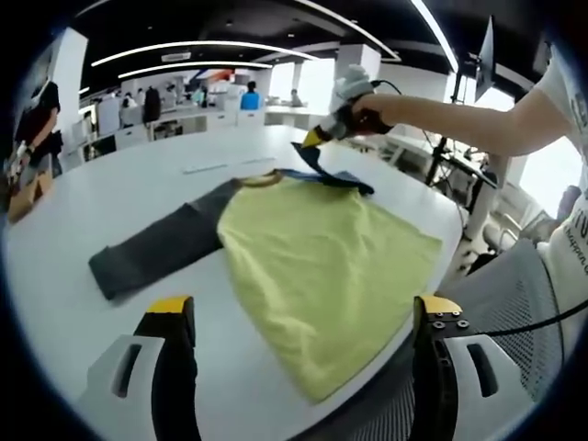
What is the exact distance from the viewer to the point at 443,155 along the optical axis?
0.738m

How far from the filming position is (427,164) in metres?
2.299

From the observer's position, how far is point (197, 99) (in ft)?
13.871

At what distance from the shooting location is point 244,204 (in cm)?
35.8

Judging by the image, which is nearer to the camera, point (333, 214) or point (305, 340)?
point (305, 340)

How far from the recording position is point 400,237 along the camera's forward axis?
336 mm

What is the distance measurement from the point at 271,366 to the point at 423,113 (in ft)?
1.275

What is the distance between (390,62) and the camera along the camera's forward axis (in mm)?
3679

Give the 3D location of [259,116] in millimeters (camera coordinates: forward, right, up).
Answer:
(2283, -562, 1319)

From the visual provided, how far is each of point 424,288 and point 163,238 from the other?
1.340ft

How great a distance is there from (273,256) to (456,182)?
227.8cm

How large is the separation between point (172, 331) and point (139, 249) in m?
0.248

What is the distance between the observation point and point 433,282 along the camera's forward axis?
0.248 m

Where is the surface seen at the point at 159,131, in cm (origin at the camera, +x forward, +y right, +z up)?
(326.6, -328.0, 194.5)

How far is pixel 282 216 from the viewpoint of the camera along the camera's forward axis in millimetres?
344

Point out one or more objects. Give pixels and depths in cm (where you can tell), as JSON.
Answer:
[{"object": "white bench", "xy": [64, 239]}, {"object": "dark grey sleeve", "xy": [156, 250], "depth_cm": 22.7}, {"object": "long-sleeved shirt", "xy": [326, 276], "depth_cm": 24.5}]

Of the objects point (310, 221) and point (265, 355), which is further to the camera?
point (310, 221)

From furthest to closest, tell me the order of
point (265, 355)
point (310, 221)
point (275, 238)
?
point (310, 221) > point (275, 238) > point (265, 355)
